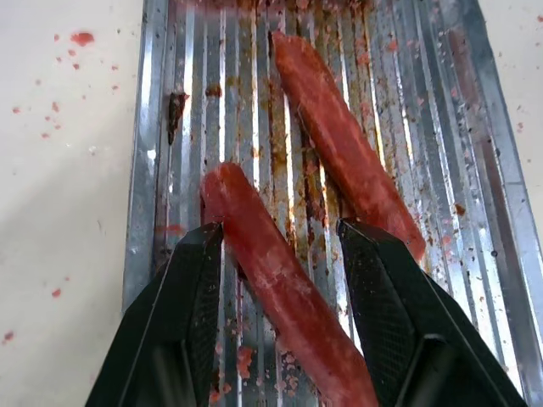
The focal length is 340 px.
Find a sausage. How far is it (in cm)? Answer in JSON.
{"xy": [297, 309], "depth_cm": 10.7}
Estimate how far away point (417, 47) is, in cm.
15.0
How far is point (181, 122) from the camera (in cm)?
12.9
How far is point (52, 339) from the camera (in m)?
0.105
